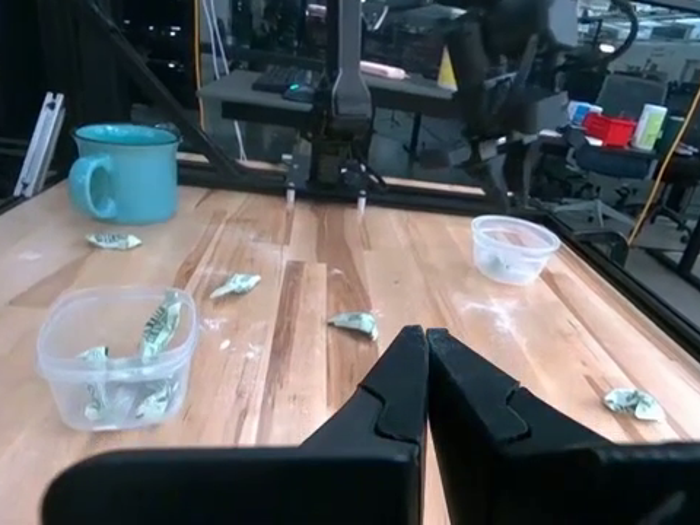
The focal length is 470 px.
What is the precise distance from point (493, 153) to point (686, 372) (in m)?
0.285

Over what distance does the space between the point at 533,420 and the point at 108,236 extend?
54.7cm

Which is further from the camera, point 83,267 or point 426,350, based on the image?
point 83,267

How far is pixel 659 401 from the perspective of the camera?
0.374 metres

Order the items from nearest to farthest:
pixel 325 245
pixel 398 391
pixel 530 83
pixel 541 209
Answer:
pixel 398 391 → pixel 530 83 → pixel 325 245 → pixel 541 209

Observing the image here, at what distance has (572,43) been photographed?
1.415 ft

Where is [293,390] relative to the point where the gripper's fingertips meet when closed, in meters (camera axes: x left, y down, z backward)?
(0.059, 0.073, -0.236)

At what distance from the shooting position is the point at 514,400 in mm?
68

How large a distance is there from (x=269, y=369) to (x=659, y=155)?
2.817 m

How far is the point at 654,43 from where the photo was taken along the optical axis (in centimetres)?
348.0

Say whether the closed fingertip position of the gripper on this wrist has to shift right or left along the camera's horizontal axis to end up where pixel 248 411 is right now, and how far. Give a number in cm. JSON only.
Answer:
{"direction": "left", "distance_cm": 8.6}

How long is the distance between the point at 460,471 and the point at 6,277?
1.588 ft

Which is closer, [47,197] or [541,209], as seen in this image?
[47,197]

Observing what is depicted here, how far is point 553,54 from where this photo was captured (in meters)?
0.434

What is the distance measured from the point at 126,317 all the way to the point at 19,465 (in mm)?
102

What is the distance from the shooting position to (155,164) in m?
0.555

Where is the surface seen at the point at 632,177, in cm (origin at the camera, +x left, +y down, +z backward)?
(-160.1, -48.4, -255.4)

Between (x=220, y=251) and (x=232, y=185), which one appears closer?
(x=220, y=251)

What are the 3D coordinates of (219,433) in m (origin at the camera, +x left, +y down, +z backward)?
(0.081, 0.107, -0.299)

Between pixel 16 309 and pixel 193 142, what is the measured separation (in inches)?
15.65

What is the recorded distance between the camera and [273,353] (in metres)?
0.381

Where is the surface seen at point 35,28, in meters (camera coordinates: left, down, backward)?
(0.392, -0.293, -0.618)

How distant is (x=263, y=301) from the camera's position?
1.483ft

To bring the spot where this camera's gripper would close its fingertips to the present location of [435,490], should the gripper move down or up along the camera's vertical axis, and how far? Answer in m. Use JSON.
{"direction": "down", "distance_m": 0.116}

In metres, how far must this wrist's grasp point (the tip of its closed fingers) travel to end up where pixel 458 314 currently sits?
0.375

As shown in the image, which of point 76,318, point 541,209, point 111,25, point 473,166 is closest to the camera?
point 76,318

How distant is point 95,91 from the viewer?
66.9 cm
